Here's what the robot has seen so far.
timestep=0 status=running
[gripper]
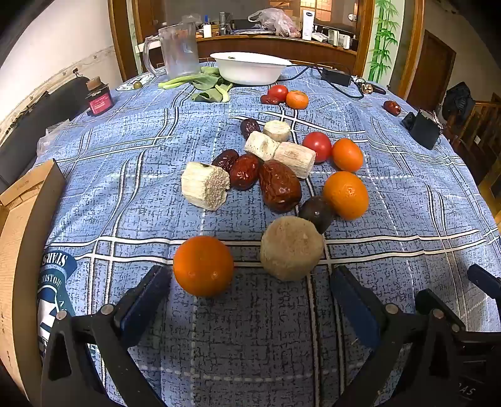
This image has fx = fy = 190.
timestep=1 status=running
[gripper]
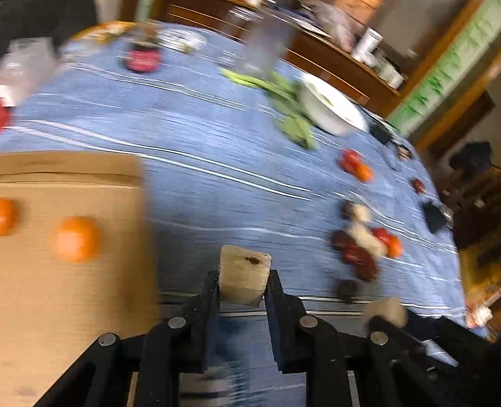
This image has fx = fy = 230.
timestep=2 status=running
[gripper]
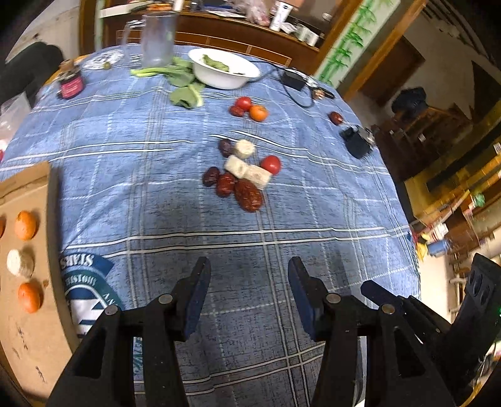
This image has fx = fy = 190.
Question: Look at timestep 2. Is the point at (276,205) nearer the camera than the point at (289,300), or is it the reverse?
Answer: point at (289,300)

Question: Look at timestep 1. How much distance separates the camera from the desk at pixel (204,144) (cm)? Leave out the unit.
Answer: 27

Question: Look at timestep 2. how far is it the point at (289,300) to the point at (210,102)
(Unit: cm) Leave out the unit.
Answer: 34

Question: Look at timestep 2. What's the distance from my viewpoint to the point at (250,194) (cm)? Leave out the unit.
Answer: 22

